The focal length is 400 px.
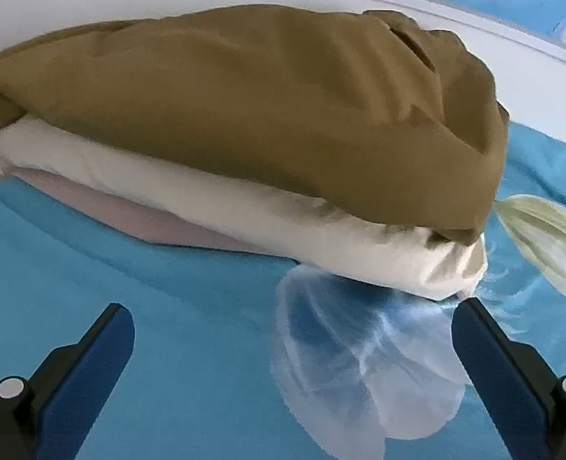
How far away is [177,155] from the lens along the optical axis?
22.7cm

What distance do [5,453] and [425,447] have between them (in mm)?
197

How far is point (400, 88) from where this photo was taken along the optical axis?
0.718 ft

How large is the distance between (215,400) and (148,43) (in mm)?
254

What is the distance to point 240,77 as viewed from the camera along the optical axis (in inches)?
8.83

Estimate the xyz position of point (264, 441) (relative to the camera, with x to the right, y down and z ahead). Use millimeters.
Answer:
(-10, 107, 178)

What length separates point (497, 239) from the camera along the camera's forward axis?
0.307 meters

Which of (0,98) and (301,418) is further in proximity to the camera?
(0,98)

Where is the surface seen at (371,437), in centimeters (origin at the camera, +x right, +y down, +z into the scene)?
(4.5, 11.0, 18.1)

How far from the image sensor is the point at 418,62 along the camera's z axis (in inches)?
9.19

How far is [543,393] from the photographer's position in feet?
0.206

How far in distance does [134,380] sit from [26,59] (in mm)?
252

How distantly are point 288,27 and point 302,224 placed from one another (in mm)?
137

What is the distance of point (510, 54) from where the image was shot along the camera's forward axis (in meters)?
0.345

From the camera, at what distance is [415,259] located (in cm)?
23.2

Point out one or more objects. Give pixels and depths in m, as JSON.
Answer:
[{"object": "brown garment", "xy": [250, 110], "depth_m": 0.210}]
